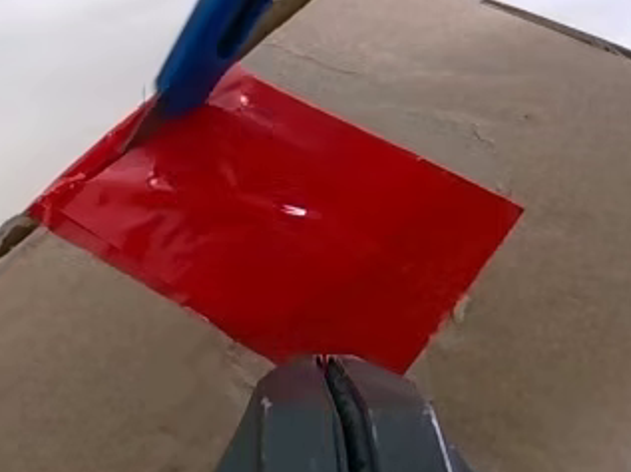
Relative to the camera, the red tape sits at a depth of 4.6 in.
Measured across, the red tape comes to 2.4 in.
